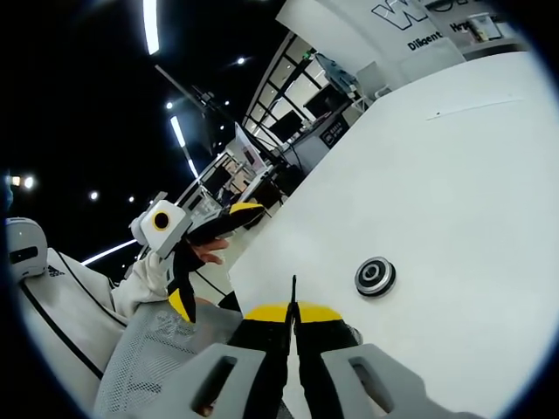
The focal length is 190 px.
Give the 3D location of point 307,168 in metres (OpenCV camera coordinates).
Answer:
(0.263, -0.661, 2.536)

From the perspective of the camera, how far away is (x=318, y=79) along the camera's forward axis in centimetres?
286.9

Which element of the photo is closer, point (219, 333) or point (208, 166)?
point (219, 333)

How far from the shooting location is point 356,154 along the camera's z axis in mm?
474

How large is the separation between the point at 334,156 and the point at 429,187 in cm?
45.7

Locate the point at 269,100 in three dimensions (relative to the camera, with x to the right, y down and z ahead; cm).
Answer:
(-50.9, -294.9, 410.4)

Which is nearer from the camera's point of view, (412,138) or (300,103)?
(412,138)

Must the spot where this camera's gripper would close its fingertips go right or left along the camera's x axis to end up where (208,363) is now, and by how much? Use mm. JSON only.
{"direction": "left", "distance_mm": 31}

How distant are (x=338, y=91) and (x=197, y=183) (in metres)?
4.571

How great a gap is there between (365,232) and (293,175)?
2.554 meters

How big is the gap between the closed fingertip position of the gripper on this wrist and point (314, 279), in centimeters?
13.4

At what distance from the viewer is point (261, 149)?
0.832 metres

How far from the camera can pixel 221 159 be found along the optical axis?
490.7cm

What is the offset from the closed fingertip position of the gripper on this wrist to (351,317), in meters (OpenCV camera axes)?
(0.060, 0.044, 0.037)

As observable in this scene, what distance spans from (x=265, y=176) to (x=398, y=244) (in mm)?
611

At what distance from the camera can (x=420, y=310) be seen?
4.40 inches

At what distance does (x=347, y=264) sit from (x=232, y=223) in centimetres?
16.1

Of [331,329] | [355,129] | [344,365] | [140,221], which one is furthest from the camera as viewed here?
[355,129]

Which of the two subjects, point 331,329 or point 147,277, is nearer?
point 331,329

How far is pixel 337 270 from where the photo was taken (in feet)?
0.761

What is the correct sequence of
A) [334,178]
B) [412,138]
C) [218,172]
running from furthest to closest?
[218,172], [334,178], [412,138]

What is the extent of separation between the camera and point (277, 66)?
3.048m

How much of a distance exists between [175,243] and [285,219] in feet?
1.093

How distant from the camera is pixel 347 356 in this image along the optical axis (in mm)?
47

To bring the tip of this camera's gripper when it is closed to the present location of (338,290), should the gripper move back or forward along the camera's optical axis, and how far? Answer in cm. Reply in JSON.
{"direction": "forward", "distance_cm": 7.9}

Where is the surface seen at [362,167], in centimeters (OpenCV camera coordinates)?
(16.8, -11.0, 39.4)

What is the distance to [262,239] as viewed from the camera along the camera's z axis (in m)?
0.545
